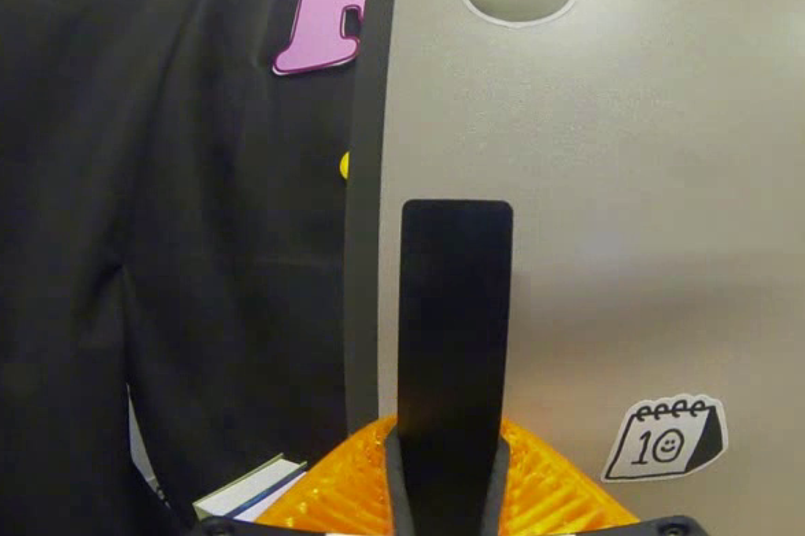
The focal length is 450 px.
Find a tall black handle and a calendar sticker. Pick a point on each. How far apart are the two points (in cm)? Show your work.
Tall black handle: at (455, 358), depth ≈ 11.8 cm
Calendar sticker: at (665, 436), depth ≈ 13.3 cm
Gap in the image plane ≈ 8.6 cm
Depth gap = 13.3 - 11.8 = 1.5 cm
Straight-line distance = √(gap in the image plane² + depth gap²) = √(8.6² + 1.5²) = 8.7 cm
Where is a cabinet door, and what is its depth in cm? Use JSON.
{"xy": [731, 277], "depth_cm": 12.9}
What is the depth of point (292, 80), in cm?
66.9
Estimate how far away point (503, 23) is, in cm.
14.6
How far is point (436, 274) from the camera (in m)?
0.119
